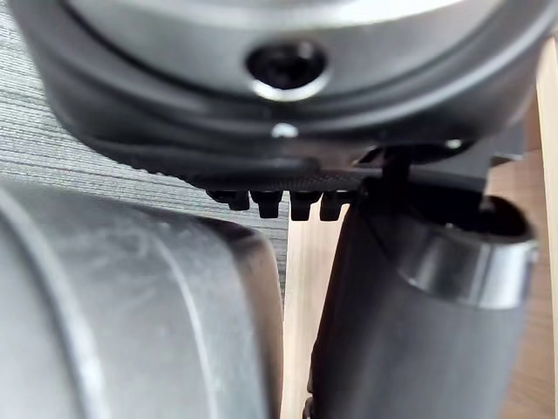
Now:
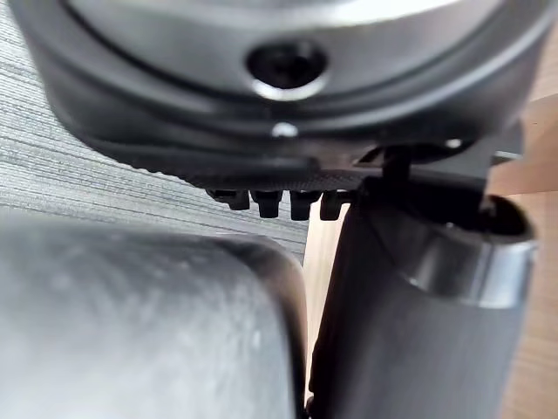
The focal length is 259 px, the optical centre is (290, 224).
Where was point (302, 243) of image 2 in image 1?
[285, 229]
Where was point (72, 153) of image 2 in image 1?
[39, 163]
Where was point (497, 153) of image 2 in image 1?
on the gripper
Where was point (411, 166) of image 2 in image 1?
on the gripper
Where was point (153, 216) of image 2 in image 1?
hidden
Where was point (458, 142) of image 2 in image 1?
on the gripper
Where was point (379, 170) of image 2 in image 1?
on the gripper
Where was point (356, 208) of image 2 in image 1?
on the gripper
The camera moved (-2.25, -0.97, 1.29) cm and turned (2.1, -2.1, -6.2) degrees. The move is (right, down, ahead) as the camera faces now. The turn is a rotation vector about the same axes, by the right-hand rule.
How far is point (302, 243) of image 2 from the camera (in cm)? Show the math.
Same point in image 1: (285, 229)
Lens distortion: small
Without the rotation = (285, 229) rotated by (-2.1, 2.1, 6.2) degrees = (293, 238)
Disparity in x = 293 - 302 = -9 px, too small to triangulate
Depth ≈ 62.2 cm
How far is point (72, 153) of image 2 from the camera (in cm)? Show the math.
Same point in image 1: (39, 163)
Lens distortion: small
Without the rotation = (39, 163) rotated by (-2.1, 2.1, 6.2) degrees = (66, 150)
Disparity in x = 66 - 72 = -6 px, too small to triangulate
Depth ≈ 38.1 cm
